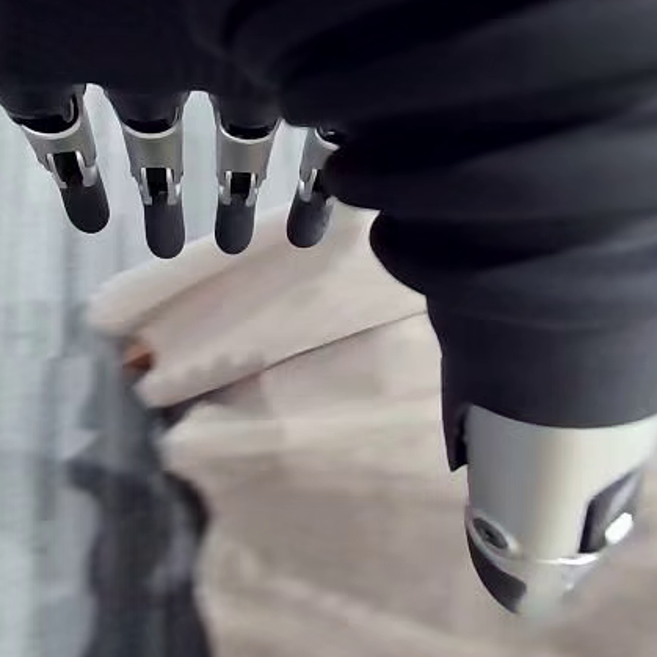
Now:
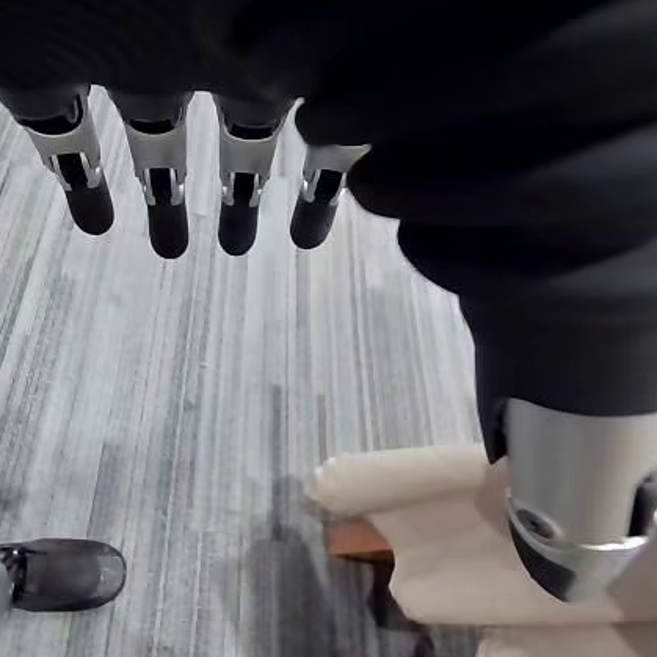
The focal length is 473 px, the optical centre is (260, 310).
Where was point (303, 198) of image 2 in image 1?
on the gripper
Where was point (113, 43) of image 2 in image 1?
on the gripper
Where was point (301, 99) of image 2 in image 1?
on the gripper
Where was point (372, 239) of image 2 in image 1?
hidden
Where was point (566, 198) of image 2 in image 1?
on the gripper
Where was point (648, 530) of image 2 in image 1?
on the gripper
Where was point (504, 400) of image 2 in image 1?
on the gripper
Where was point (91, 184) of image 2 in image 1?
on the gripper
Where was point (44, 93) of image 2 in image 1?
on the gripper
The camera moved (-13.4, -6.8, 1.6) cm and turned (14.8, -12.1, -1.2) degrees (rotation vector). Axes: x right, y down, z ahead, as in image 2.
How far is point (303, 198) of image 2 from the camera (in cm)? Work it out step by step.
Match in image 1: it moves with the camera, so can't triangulate
Depth ≈ 14.9 cm
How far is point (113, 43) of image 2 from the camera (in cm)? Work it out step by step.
Match in image 1: it moves with the camera, so can't triangulate
Depth ≈ 6.7 cm
